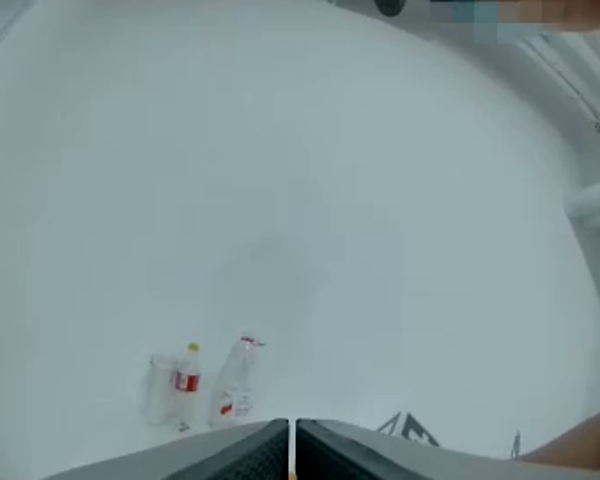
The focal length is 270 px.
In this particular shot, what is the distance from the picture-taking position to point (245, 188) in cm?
85.6

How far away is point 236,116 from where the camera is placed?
0.93 meters

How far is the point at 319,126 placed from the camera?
98.1 centimetres

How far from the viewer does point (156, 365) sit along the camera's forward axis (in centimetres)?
61.6

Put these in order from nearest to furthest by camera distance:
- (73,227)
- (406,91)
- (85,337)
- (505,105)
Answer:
(85,337) < (73,227) < (406,91) < (505,105)

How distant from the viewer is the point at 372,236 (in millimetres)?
904

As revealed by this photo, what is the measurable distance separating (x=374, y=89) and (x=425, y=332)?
1008 millimetres

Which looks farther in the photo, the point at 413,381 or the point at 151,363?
the point at 413,381

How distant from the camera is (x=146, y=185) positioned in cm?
79.4

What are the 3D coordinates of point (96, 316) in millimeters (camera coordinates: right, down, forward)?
(-612, 207, 656)

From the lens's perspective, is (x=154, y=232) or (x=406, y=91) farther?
(x=406, y=91)

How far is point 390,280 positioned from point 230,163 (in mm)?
658

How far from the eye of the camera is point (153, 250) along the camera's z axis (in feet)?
2.44

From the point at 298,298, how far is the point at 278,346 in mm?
157

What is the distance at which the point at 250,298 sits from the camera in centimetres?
76.6

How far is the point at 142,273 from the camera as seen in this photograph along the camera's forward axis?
720mm

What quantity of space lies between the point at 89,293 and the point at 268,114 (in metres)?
0.85

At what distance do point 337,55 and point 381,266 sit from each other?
95.1 centimetres

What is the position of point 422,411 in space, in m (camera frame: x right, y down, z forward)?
(0.446, 0.594, 0.780)

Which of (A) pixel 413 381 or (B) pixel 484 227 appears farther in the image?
(B) pixel 484 227

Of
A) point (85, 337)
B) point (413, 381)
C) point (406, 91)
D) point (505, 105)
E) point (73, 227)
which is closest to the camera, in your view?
point (85, 337)

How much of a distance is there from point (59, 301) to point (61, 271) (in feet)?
0.31

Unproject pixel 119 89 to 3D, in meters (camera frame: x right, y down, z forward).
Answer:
(-0.677, -0.607, 0.871)
